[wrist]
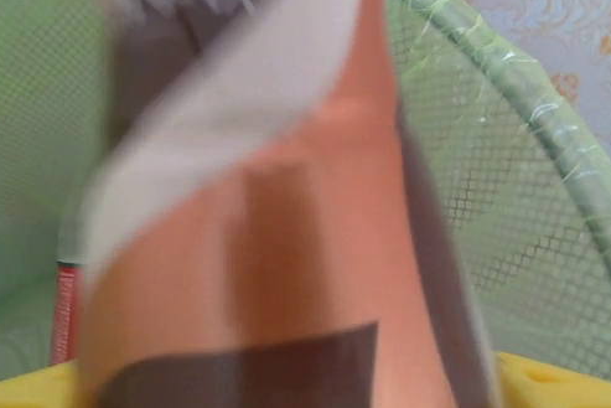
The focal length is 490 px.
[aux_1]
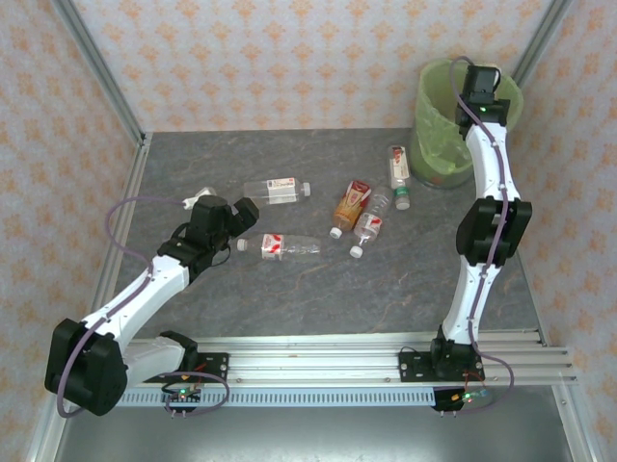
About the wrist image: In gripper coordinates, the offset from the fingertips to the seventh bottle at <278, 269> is zero centimetres left, four centimetres up and two centimetres back.
